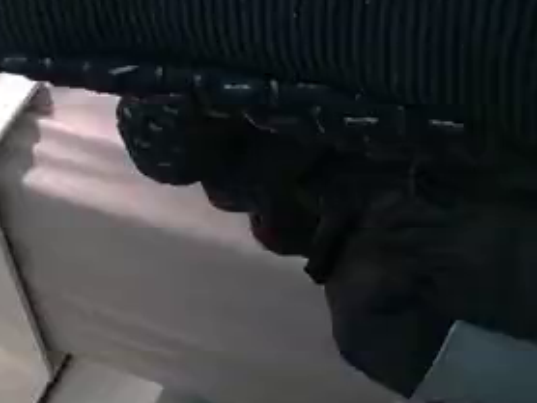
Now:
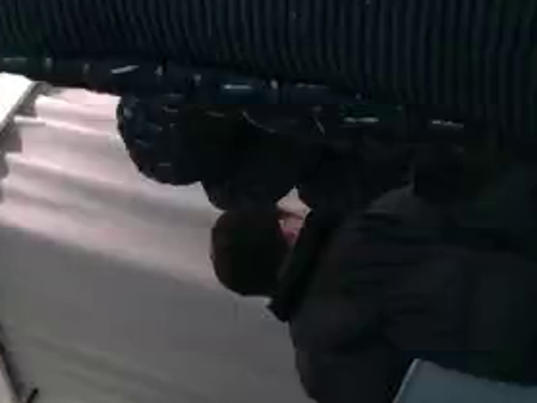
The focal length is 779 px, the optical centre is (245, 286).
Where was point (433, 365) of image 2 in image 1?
[473, 327]
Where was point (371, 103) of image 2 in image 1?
on the gripper
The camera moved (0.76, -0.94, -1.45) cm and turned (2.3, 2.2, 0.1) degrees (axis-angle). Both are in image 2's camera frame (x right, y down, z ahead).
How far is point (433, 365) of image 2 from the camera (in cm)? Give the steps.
Match in image 1: (473, 327)
Lens distortion: small
Without the rotation = (473, 327) rotated by (-2.3, -2.2, -0.1) degrees = (442, 357)
Disparity in x = 442 - 433 = 9 px, too small to triangulate
Depth by eye ≈ 103.7 cm
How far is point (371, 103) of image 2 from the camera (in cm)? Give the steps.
Match in image 1: it moves with the camera, so can't triangulate
Depth by eye ≈ 6.8 cm
